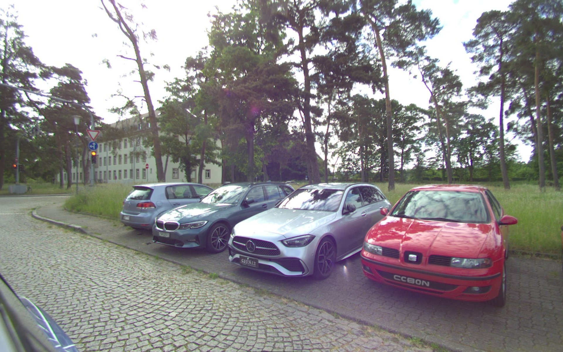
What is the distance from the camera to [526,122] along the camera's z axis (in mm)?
42919

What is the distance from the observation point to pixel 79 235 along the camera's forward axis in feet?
27.7

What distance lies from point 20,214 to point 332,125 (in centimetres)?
1533

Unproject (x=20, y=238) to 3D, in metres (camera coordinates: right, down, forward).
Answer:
(-6.69, 1.63, 7.65)

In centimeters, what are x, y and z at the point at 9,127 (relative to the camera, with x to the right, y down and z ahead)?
(-3655, -636, 3992)

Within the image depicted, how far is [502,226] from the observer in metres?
4.02

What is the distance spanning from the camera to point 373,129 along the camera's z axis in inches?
1982

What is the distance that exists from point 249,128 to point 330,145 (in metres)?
5.75

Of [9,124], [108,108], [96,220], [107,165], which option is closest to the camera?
[96,220]

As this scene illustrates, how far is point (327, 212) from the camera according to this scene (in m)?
5.12

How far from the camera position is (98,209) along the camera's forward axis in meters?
12.0

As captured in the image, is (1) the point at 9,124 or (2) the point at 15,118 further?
(1) the point at 9,124

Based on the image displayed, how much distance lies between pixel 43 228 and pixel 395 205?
10.8m

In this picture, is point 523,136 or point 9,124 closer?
point 9,124

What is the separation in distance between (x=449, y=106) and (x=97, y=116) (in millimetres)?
51128

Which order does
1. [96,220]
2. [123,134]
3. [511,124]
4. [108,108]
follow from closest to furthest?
[96,220]
[108,108]
[123,134]
[511,124]

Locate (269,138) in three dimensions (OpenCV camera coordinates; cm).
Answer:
(-65, -322, 2611)

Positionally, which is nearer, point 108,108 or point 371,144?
point 108,108

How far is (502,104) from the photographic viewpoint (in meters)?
33.1

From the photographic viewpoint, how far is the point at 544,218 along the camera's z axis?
7473 mm

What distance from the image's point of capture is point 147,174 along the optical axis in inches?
2411

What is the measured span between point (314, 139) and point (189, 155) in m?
24.2

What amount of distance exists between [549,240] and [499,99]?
3840cm
